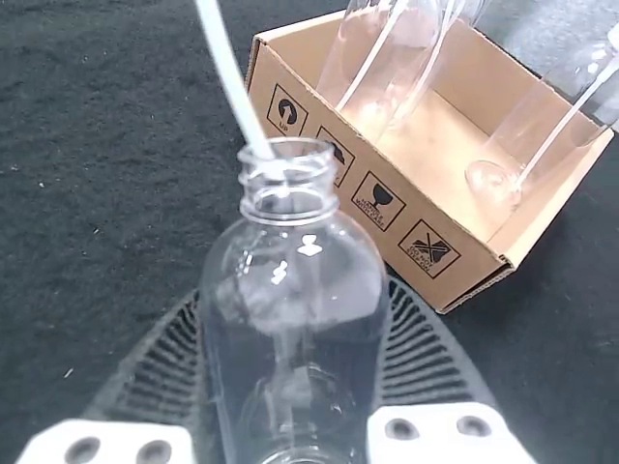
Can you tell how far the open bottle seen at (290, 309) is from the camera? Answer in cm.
11.4 centimetres
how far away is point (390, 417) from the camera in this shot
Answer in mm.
94 millimetres
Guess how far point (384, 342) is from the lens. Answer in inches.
4.8 inches
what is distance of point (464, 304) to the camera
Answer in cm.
21.7 centimetres
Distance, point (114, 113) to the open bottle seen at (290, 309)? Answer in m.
0.162 metres
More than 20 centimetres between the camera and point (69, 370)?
no
